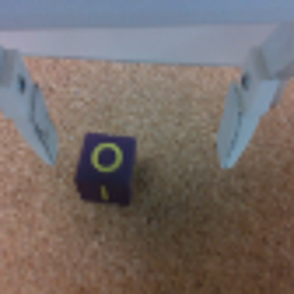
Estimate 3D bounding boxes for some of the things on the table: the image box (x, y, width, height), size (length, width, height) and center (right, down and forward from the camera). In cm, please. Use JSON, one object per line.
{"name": "purple cube", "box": [74, 133, 62, 73], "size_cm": [3.7, 3.6, 3.4], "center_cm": [-2.5, 1.7, 24.9]}

